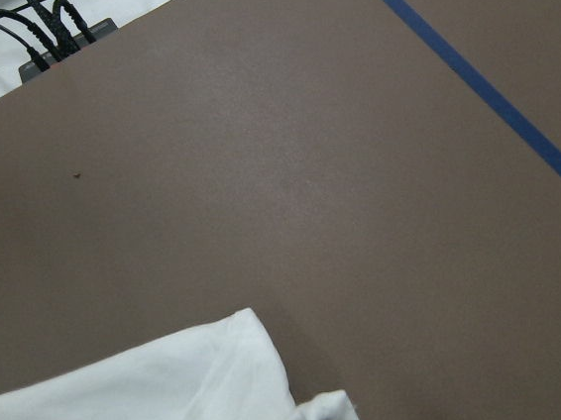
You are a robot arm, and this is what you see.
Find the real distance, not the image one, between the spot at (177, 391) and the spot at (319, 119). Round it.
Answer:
Roughly 16 cm
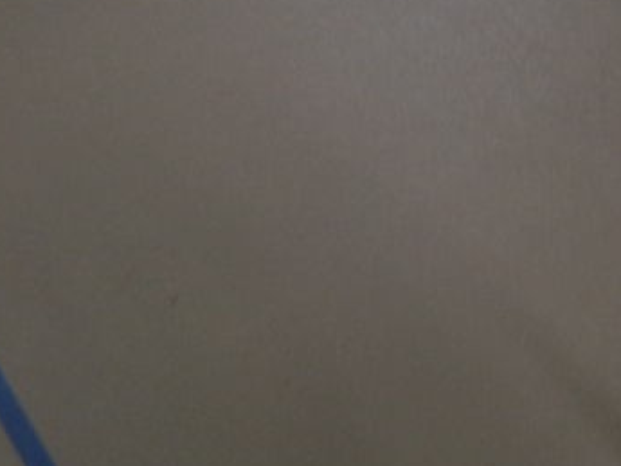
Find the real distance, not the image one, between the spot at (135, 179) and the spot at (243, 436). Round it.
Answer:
Roughly 10 cm
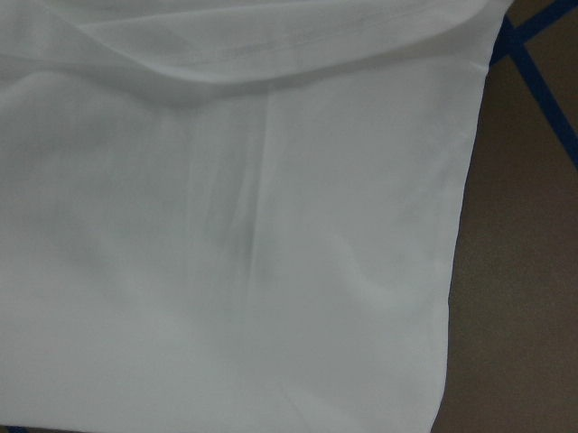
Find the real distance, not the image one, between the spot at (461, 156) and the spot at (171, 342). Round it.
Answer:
Roughly 21 cm
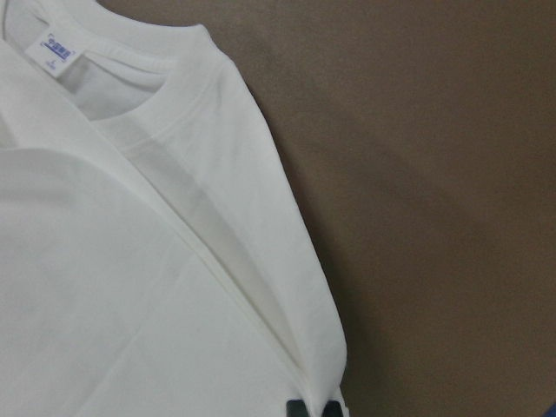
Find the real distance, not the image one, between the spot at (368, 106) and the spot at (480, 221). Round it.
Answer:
Roughly 8 cm
